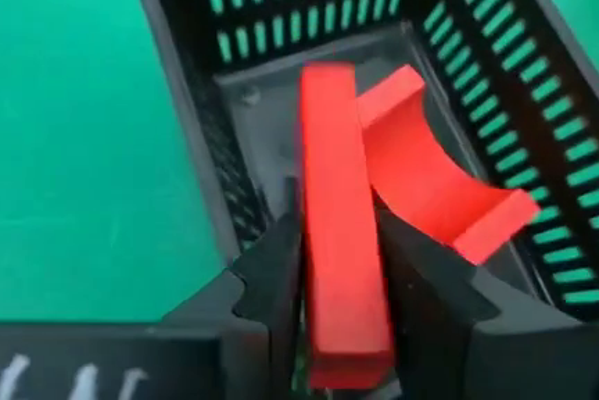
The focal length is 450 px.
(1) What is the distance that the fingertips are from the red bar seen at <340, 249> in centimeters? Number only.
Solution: 2.1
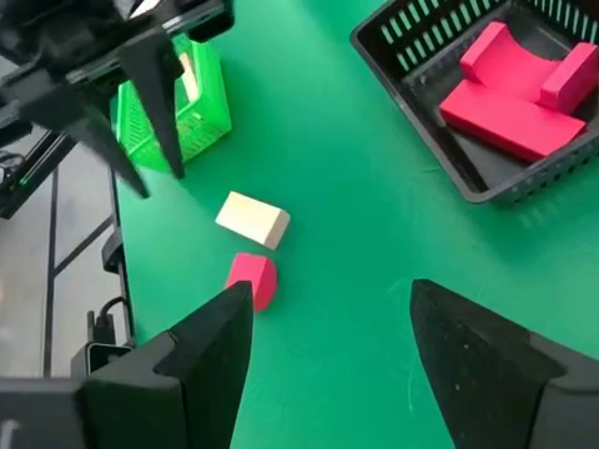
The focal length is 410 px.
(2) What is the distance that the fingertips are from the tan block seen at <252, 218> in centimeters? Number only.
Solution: 20.8
